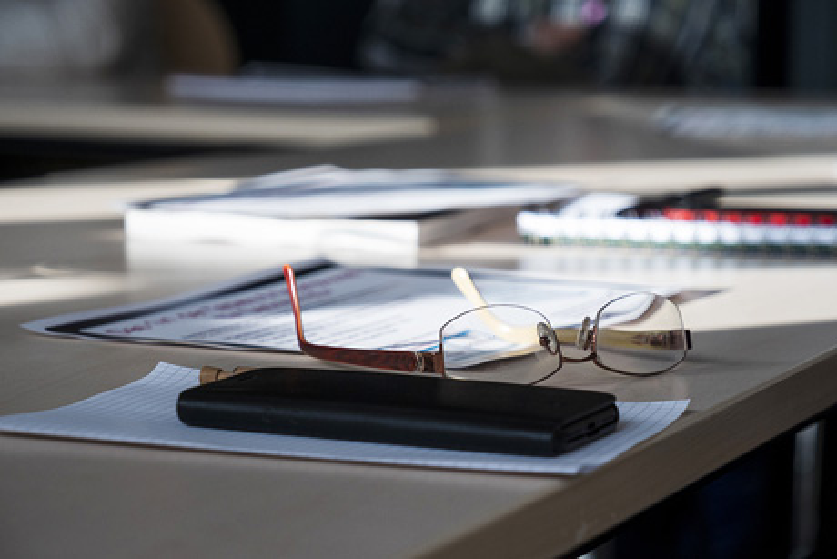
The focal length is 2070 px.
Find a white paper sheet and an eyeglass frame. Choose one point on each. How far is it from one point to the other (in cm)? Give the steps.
White paper sheet: at (330, 306), depth ≈ 89.5 cm
Eyeglass frame: at (435, 355), depth ≈ 74.5 cm
Difference in the image plane ≈ 4.7 cm
Depth difference = 89.5 − 74.5 = 15.0 cm
Total distance = √(difference in the image plane² + depth difference²) = √(4.7² + 15.0²) = 15.7 cm
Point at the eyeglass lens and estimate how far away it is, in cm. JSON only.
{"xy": [499, 345], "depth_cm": 76.4}
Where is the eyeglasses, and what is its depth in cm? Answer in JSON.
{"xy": [528, 339], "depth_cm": 76.0}
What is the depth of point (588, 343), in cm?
77.4
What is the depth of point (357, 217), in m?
1.097
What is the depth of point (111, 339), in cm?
82.8
